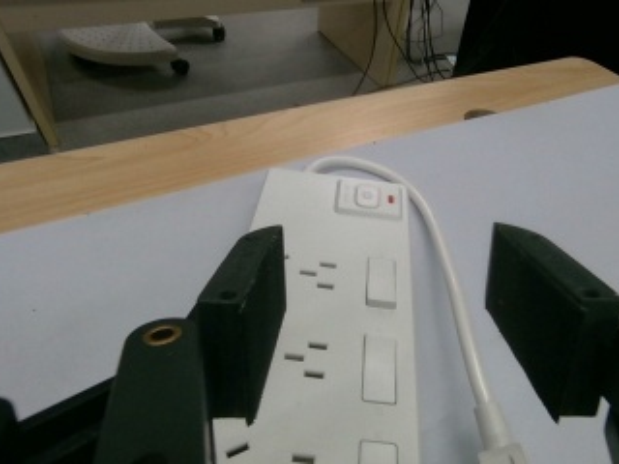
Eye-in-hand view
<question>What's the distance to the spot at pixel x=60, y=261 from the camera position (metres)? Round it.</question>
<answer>0.23 m</answer>
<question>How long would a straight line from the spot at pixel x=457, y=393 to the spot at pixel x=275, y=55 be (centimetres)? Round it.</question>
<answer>189 cm</answer>
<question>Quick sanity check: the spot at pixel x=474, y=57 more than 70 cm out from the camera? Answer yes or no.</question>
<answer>yes</answer>
